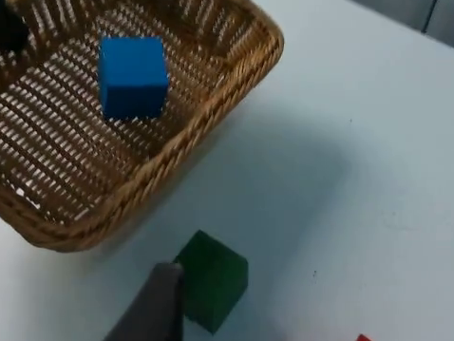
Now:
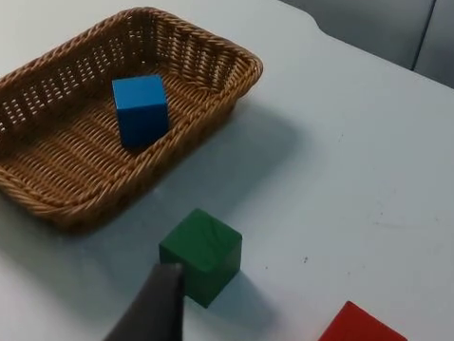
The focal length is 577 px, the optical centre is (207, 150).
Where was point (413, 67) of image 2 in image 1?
[425, 29]
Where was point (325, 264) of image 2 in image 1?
[335, 276]
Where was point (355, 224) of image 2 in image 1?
[366, 228]
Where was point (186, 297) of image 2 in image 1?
[192, 321]
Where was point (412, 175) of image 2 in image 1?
[426, 166]
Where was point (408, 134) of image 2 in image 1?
[422, 116]
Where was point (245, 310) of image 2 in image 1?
[253, 332]
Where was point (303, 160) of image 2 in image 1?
[310, 153]
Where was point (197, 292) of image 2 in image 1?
[202, 319]
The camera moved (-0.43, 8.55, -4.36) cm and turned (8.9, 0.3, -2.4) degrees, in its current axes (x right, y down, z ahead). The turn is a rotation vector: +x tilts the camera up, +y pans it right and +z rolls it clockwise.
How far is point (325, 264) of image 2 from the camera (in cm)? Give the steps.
In image 1: (335, 276)
Lens distortion: small
Corrected for the turn = (335, 276) rotated by (-8.9, -0.3, 2.4) degrees = (330, 379)
Shift in y = 379 - 264 = 115 px
Pixels from centre = 379 - 150 = 229 px
Depth = (focal length * move down - pixels from centre * move ahead) / shift = (577 * 8.55 - 229 * (-4.36)) / 115 = (4933.35 - (-998.44)) / 115 = 5931.79 / 115 = 51.6 cm
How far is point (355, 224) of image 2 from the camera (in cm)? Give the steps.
In image 1: (366, 228)
Lens distortion: small
Corrected for the turn = (366, 228) rotated by (-8.9, -0.3, 2.4) degrees = (363, 329)
Shift in y = 329 - 224 = 105 px
Pixels from centre = 329 - 150 = 179 px
Depth = (focal length * move down - pixels from centre * move ahead) / shift = (577 * 8.55 - 179 * (-4.36)) / 105 = (4933.35 - (-780.44)) / 105 = 5713.79 / 105 = 54.4 cm
